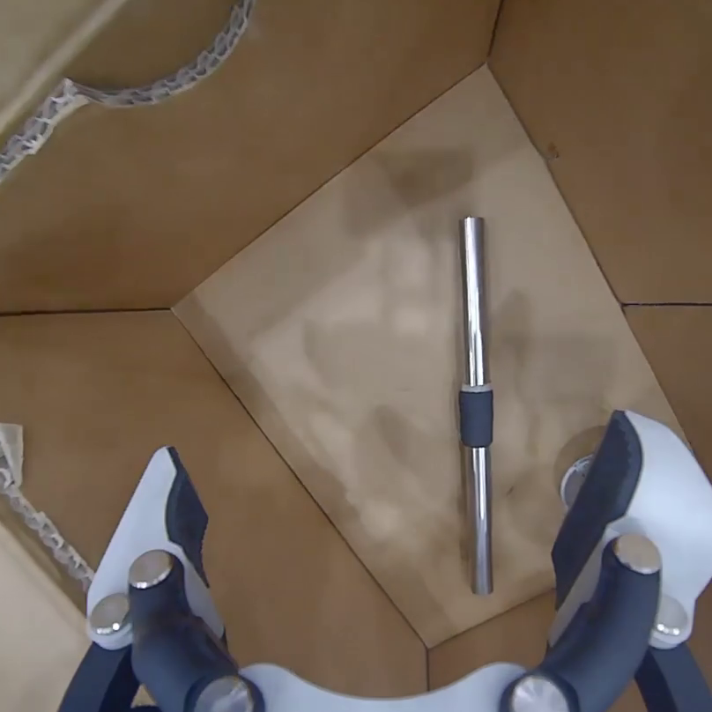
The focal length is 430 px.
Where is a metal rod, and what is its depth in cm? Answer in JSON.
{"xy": [474, 304], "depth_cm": 23.2}
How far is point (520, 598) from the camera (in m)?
0.290
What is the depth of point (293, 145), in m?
0.170
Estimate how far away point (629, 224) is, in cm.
18.3
